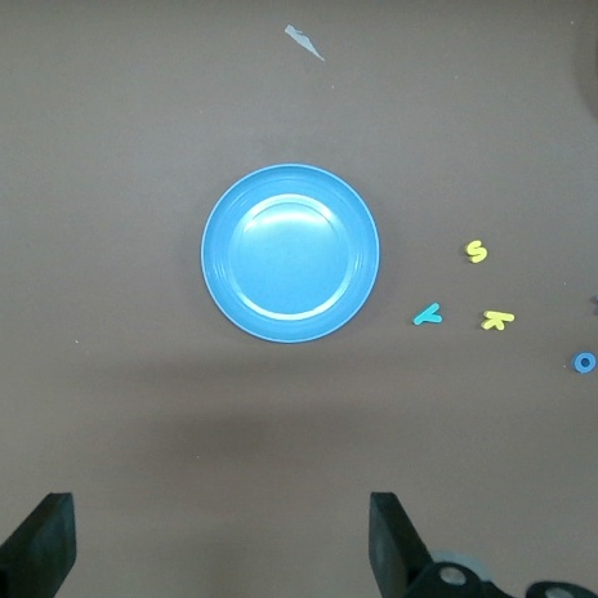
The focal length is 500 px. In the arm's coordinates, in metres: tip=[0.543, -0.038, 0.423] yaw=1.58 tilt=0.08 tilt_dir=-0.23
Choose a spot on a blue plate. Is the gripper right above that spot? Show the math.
Blue plate: pixel (290, 237)
Where the gripper would land: (253, 310)
Error right in the picture ≈ 0.044 m
Error up in the picture ≈ 0.081 m
Picture right, in the arm's axes = (cos(yaw), sin(yaw)) = (cos(1.58), sin(1.58)) = (-0.009, 1.000)
Picture up, in the arm's axes = (-sin(yaw), cos(yaw)) = (-1.000, -0.009)
Move = error right * picture right + error up * picture up = 0.044 * (-0.009, 1.000) + 0.081 * (-1.000, -0.009) = (-0.081, 0.043) m
New position = tip + move = (0.543, -0.038) + (-0.081, 0.043) = (0.462, 0.005) m
Distance to move = sqrt((-0.081)^2 + 0.043^2) = 0.092 m
Lined up (within 0.02 m)? 0.092 >= 0.02, so no
